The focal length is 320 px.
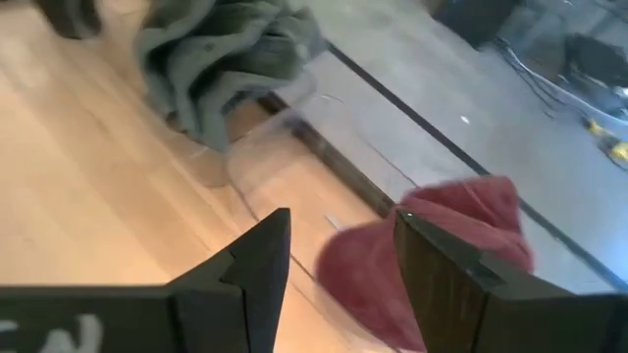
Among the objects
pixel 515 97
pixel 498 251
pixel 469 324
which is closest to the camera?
pixel 469 324

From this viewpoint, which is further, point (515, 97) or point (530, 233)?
point (515, 97)

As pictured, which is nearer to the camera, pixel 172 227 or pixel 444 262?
pixel 444 262

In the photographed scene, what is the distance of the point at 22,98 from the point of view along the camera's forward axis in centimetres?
38.4

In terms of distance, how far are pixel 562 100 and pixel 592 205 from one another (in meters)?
0.94

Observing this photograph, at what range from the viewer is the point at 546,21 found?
7.940ft

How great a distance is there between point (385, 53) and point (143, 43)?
6.924 ft

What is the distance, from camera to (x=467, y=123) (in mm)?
1989

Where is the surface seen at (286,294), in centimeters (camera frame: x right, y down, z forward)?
(-2.9, 13.1, 35.1)

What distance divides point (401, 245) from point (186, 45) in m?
0.26

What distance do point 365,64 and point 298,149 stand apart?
1.76 meters

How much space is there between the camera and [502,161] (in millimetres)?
1892

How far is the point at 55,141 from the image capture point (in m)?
0.37

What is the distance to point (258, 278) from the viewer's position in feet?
0.21

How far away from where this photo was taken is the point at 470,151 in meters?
1.86

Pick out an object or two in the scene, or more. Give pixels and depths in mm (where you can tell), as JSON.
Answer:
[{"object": "clear holders", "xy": [285, 127]}, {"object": "red hat", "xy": [363, 270], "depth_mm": 303}]

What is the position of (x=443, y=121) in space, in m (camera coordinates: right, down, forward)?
(0.797, -0.329, 1.941)

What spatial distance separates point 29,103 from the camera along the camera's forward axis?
1.259 feet
